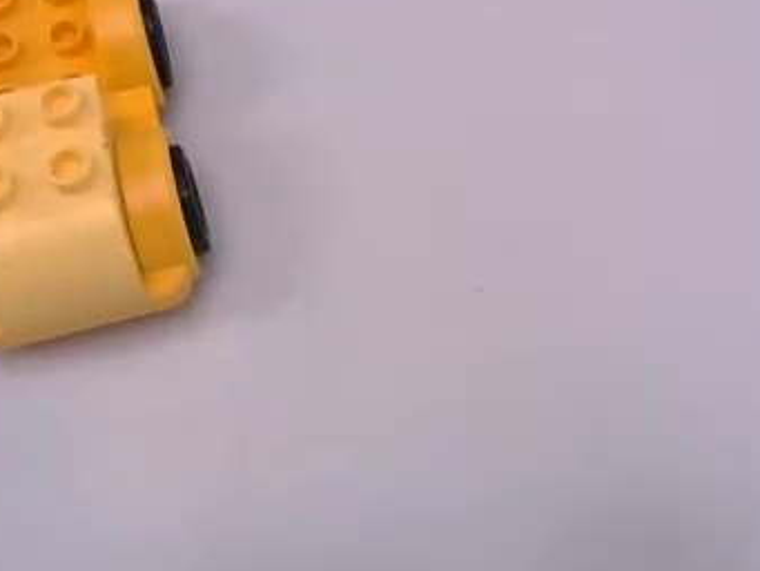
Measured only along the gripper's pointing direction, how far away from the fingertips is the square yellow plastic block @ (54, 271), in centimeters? 8.0
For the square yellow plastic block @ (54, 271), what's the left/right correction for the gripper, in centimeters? left by 6.4
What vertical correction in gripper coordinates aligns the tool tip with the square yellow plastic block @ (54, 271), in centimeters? down by 2.5
